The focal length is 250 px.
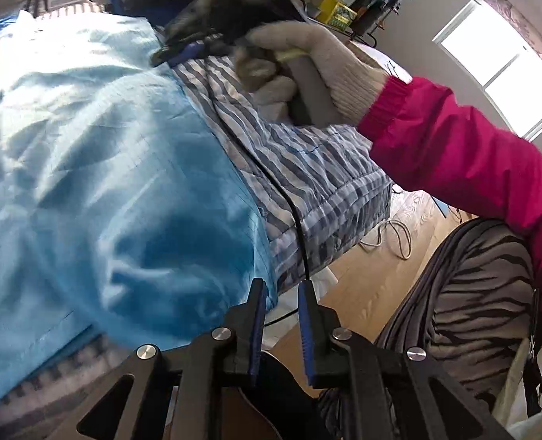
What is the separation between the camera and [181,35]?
0.175 m

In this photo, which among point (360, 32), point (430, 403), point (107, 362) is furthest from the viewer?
point (360, 32)

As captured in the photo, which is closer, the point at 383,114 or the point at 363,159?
the point at 383,114

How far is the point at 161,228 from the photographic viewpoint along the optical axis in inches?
6.24

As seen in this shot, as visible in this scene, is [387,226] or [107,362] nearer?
[107,362]

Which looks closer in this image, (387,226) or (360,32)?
(387,226)

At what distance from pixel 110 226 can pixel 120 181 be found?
0.038m

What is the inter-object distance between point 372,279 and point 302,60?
795 millimetres

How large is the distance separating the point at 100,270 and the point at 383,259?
0.930 metres

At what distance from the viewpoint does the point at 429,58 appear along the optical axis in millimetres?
2130

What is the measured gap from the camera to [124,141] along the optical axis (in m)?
0.183

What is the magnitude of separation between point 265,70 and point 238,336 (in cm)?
21.0

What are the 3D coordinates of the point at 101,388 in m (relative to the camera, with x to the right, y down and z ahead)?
(-0.051, 0.049, 0.046)

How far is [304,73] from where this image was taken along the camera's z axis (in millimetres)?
185

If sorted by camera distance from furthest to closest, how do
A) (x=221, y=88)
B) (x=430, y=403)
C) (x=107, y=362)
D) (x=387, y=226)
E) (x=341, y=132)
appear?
(x=387, y=226)
(x=341, y=132)
(x=221, y=88)
(x=107, y=362)
(x=430, y=403)

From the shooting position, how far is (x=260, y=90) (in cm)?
20.5

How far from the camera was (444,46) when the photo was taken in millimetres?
2005

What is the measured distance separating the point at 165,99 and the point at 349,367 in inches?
10.85

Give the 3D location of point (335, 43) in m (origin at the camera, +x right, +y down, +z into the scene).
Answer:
(0.055, -0.158, 0.172)

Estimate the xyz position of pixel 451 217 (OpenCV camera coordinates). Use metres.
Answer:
(1.235, -0.027, 1.351)

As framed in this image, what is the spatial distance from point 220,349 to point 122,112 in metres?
0.234

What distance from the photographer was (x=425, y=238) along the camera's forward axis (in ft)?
3.500

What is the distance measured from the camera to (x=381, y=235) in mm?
930
